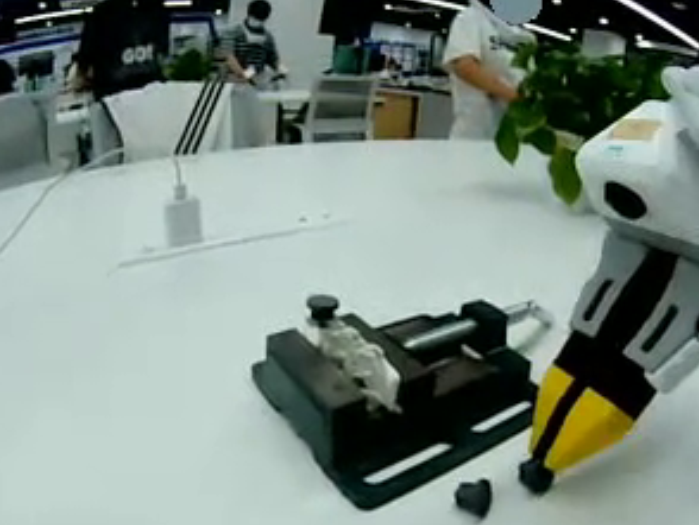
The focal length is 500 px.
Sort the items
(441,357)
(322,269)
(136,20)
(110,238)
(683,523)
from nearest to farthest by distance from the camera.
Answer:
(683,523) → (441,357) → (322,269) → (110,238) → (136,20)

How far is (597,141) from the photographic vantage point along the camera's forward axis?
202 mm

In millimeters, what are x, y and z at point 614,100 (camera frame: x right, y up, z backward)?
(393, 266, -675)

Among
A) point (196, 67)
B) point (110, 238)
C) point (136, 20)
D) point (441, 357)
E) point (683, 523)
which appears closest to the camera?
point (683, 523)

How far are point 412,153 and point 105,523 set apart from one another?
3.636 feet

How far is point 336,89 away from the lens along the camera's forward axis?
329.2 cm

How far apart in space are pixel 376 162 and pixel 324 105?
7.939 ft

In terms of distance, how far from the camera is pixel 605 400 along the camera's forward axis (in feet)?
0.656

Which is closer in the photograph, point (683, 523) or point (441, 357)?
point (683, 523)

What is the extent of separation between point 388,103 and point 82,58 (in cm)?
375.8

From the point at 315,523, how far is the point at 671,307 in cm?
19.3

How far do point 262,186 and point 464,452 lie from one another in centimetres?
64.5

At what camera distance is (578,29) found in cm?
501.3

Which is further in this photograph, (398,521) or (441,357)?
(441,357)

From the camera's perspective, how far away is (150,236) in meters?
0.580

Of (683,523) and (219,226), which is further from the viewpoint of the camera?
(219,226)

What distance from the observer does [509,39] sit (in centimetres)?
164.8

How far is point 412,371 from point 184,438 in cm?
13.2

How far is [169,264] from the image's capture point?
0.496 metres

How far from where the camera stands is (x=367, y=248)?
0.548 meters

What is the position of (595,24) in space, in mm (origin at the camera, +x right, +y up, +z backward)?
(2755, 2976, -5040)

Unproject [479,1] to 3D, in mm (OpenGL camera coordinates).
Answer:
(443, 1014, -1694)

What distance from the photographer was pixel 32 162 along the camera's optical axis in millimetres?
1736
